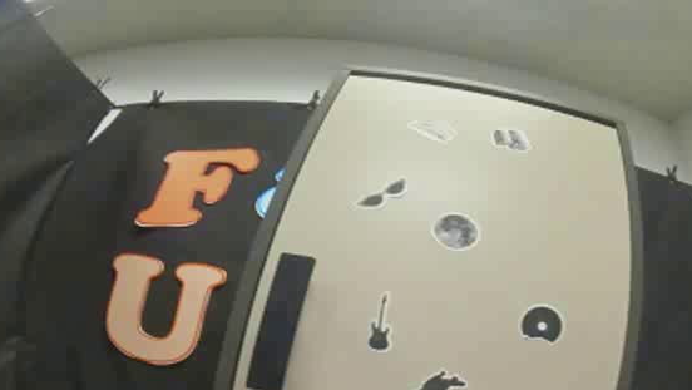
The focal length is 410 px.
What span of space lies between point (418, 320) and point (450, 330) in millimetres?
32

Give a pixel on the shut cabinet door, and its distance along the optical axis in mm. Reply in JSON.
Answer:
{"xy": [425, 342], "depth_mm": 321}

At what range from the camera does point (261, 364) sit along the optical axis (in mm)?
300

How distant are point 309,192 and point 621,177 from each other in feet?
1.29

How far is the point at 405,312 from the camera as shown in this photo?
337 mm

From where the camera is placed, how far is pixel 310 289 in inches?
13.75

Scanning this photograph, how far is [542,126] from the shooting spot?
1.578 feet

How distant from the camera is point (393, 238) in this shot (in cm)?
37.8

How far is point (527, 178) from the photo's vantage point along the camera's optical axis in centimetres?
42.5

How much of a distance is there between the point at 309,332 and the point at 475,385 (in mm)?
160

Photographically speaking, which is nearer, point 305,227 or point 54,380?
point 305,227

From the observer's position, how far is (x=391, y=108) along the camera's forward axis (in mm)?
486

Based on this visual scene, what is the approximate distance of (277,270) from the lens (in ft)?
1.11

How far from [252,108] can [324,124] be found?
0.72 meters

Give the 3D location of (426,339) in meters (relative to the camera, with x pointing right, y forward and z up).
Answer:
(0.071, 0.323, -0.143)

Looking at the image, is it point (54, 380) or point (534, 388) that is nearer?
point (534, 388)

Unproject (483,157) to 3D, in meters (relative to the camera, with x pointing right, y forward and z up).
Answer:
(0.155, 0.442, 0.055)
